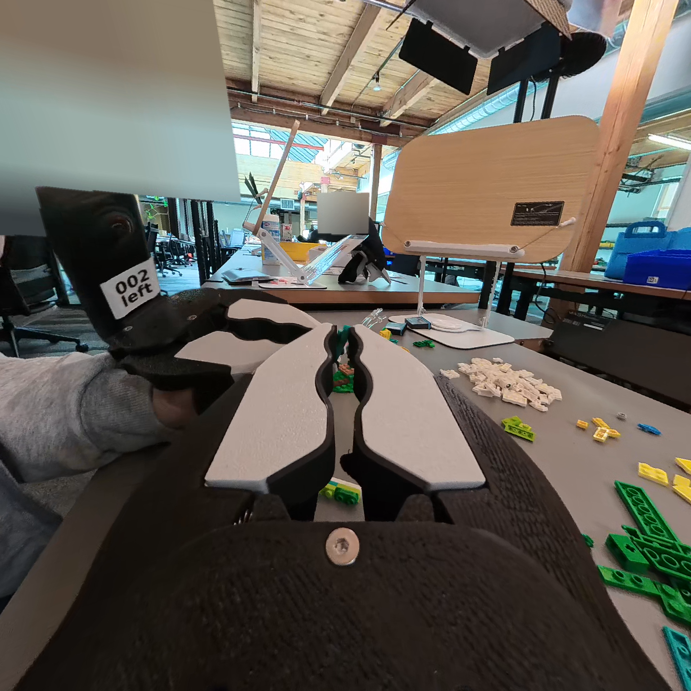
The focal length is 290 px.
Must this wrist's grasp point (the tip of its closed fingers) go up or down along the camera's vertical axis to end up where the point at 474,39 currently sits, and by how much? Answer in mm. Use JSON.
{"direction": "up", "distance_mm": 705}

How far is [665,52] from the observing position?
274.5cm

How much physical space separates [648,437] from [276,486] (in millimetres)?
381

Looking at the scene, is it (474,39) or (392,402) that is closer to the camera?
(392,402)

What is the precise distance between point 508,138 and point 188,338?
0.62 metres

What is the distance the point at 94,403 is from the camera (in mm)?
217

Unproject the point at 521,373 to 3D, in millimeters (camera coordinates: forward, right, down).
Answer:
(401, 243, 39)

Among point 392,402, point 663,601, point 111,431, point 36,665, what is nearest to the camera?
point 36,665

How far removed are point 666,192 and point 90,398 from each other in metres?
5.31

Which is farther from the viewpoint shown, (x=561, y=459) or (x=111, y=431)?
(x=561, y=459)

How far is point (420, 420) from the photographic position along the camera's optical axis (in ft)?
0.26

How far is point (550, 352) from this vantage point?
1.910 feet

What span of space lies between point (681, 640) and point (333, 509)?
17.0 cm

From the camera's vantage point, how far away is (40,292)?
6.503 feet

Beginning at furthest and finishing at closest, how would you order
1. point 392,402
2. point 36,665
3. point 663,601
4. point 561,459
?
point 561,459, point 663,601, point 392,402, point 36,665

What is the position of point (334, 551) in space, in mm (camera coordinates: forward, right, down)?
(51, -2, 36)

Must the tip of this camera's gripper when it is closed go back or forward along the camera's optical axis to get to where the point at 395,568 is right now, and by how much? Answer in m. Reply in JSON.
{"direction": "back", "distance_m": 0.097}

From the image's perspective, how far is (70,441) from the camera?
216 millimetres

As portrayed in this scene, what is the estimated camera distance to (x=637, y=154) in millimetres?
3479

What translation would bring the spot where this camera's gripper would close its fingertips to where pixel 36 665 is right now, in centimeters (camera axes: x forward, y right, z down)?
(-10.3, -4.3, 5.4)

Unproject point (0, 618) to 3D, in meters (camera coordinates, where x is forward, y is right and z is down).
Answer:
(0.126, -0.150, 0.119)

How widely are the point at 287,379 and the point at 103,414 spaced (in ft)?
0.68

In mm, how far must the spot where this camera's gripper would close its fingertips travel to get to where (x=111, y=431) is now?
207

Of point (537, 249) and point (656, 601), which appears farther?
point (537, 249)

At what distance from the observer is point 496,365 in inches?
16.45

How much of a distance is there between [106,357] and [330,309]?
1.802 ft

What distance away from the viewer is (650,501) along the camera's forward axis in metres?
0.20
